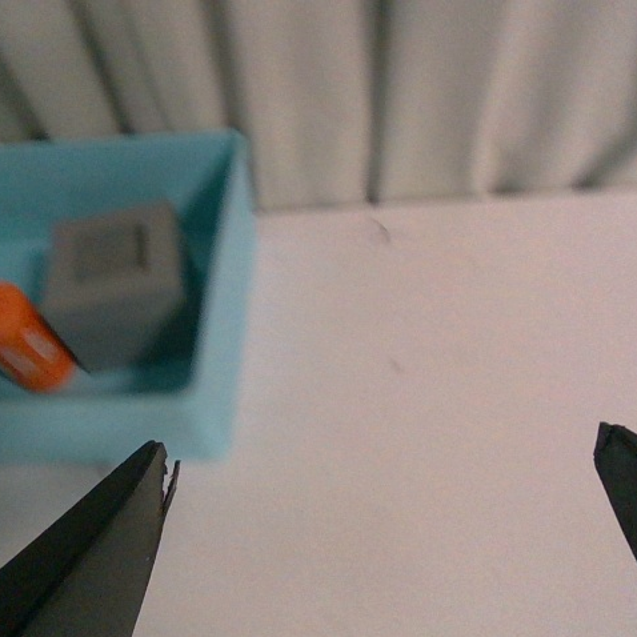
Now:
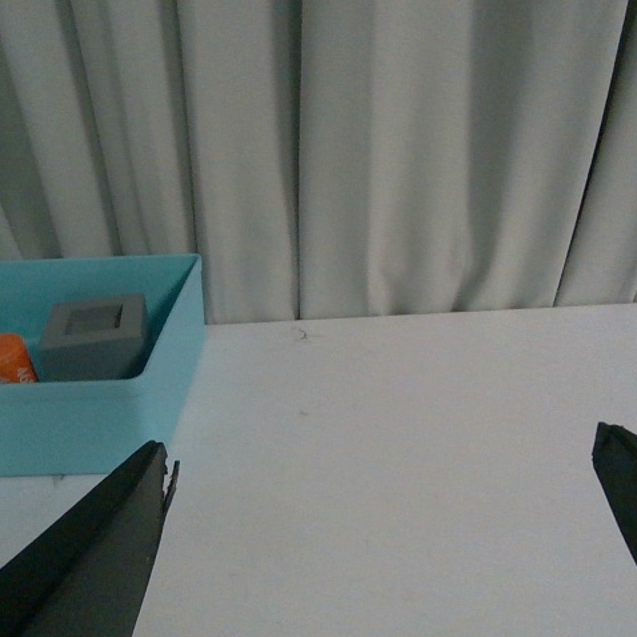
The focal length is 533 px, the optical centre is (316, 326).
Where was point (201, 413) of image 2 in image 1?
[265, 363]
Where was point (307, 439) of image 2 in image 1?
[404, 407]
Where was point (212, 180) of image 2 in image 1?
[256, 21]
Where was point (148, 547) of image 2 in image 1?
on the gripper
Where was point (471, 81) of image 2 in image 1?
out of view
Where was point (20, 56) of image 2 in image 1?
out of view
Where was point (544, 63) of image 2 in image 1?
out of view
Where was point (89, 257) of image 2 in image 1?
[89, 142]
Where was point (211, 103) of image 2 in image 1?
out of view
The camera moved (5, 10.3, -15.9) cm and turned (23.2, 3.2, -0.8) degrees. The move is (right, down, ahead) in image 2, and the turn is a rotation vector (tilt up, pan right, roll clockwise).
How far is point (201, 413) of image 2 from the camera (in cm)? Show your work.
Match in image 1: (265, 363)
Lens distortion: small
Corrected for the turn = (265, 363) rotated by (-23.2, -3.2, 0.8) degrees = (224, 600)
Parallax in y = 600 - 413 = 187 px
Pixels from centre = 600 - 326 = 274 px
Depth = (focal length × move down - pixels from centre × move ahead) / parallax = (533 × 10.3 - 274 × (-15.9)) / 187 = (5489.9 - (-4356.6)) / 187 = 9846.5 / 187 = 52.7 cm
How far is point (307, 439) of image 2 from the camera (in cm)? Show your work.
Match in image 1: (404, 407)
Lens distortion: small
Corrected for the turn = (404, 407) rotated by (-23.2, -3.2, 0.8) degrees = (382, 656)
Parallax in y = 656 - 439 = 217 px
Pixels from centre = 656 - 326 = 330 px
Depth = (focal length × move down - pixels from centre × move ahead) / parallax = (533 × 10.3 - 330 × (-15.9)) / 217 = (5489.9 - (-5247)) / 217 = 10736.9 / 217 = 49.5 cm
